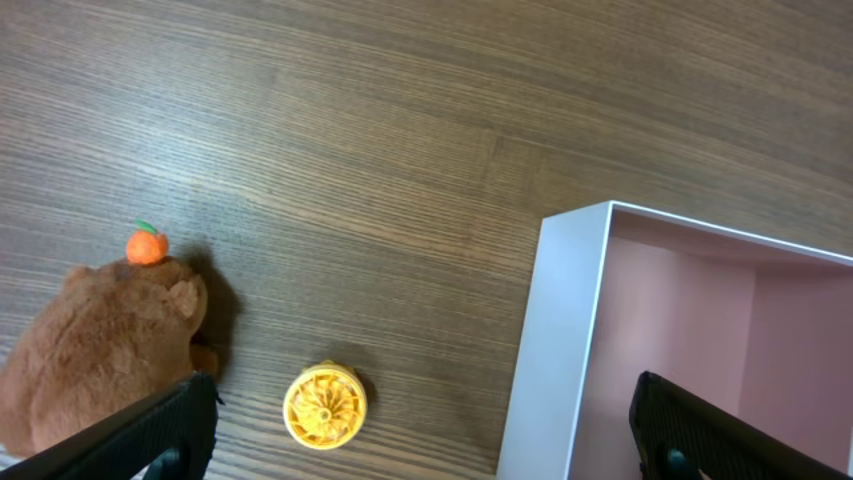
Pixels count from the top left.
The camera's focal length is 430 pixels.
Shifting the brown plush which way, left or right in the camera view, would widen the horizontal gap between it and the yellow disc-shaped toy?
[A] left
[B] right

[A]

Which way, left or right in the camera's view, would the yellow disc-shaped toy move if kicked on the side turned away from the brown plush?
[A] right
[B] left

[B]

